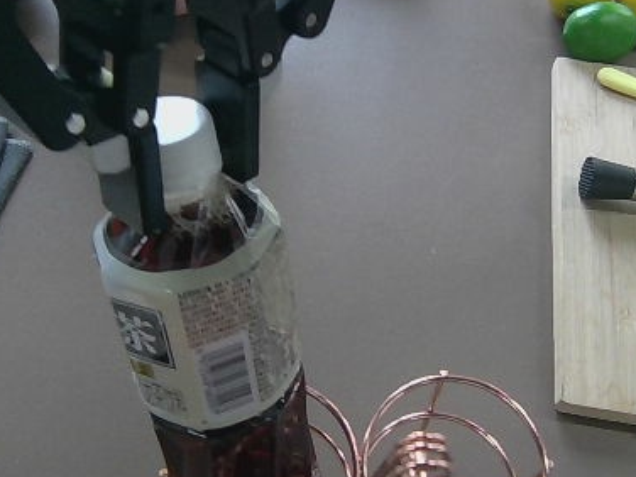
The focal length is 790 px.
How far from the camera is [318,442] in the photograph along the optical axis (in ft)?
1.614

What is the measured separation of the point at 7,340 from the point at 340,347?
0.216 meters

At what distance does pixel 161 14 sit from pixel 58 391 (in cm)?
34.2

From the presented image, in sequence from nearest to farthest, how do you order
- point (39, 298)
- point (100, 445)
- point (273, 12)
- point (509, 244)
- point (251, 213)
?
point (273, 12), point (251, 213), point (100, 445), point (39, 298), point (509, 244)

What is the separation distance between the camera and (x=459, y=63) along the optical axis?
68.9 cm

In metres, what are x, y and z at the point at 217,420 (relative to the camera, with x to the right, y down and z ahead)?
(-0.041, 0.074, 0.322)

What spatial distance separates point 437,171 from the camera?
617 millimetres

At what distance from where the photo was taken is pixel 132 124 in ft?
0.789

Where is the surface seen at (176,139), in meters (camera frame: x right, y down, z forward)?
(-0.046, -0.033, 0.262)

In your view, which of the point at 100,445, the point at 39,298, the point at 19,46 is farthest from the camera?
the point at 39,298

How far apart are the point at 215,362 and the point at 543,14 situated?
560mm

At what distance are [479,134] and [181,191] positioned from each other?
1.376 ft

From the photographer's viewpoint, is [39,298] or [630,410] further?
[39,298]

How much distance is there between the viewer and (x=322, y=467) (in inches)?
19.02

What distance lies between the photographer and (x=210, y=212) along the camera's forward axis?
284 mm

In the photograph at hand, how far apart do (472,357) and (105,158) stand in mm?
343

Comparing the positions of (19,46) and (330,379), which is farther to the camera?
(330,379)

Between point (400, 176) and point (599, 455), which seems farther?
point (400, 176)

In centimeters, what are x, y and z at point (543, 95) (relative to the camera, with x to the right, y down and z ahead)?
(19.5, -12.4, 67.1)

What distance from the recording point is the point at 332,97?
25.95 inches

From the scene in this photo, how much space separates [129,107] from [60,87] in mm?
21

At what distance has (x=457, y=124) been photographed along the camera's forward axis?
0.648m

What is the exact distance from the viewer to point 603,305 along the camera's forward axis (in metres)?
0.541
